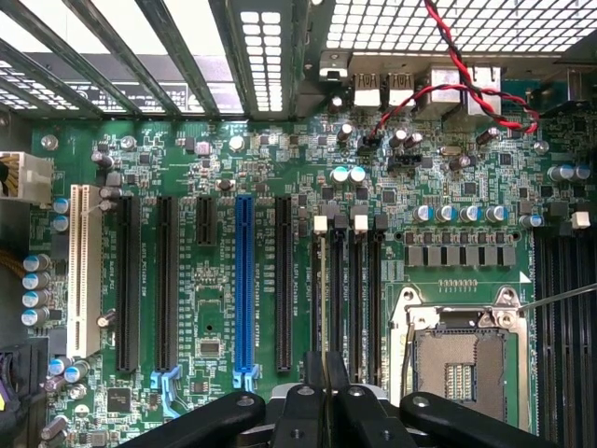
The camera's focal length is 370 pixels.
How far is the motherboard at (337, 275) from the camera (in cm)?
20.3
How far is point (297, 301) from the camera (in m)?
0.20
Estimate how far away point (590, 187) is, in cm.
20.8
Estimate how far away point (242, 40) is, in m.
0.12
